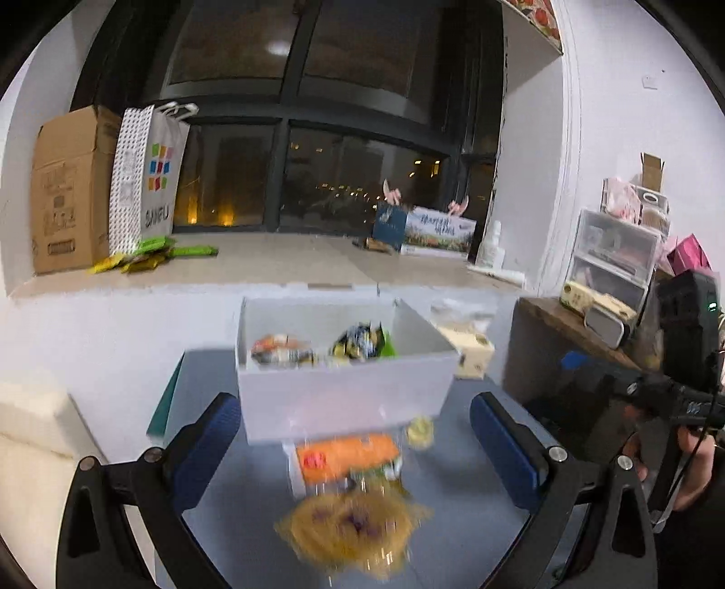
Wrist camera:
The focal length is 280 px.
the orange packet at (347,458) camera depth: 0.302 m
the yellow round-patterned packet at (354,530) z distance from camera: 0.191 m
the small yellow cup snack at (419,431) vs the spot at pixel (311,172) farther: the spot at pixel (311,172)
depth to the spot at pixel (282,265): 0.587 m
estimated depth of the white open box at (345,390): 0.312 m
